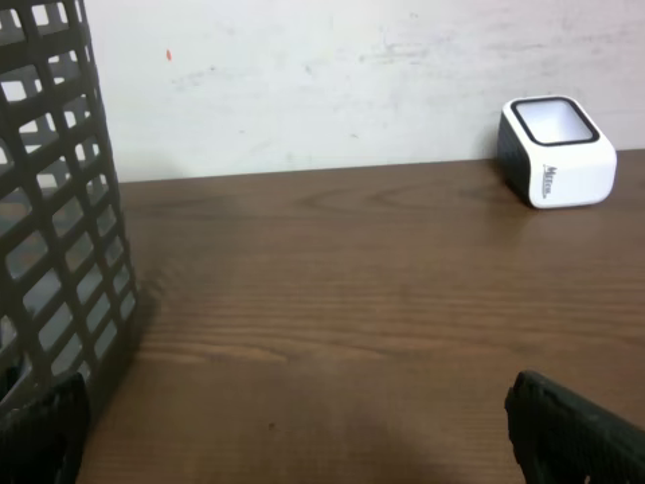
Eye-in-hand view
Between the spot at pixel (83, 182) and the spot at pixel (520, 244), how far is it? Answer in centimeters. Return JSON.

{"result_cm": 38.0}

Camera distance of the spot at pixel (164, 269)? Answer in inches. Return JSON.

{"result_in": 16.9}

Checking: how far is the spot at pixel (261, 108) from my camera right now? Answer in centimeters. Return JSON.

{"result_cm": 57.5}

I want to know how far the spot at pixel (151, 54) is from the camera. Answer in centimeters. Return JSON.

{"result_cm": 54.0}

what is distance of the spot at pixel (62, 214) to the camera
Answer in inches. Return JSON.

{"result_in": 9.1}

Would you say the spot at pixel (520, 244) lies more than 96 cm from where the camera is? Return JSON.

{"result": false}

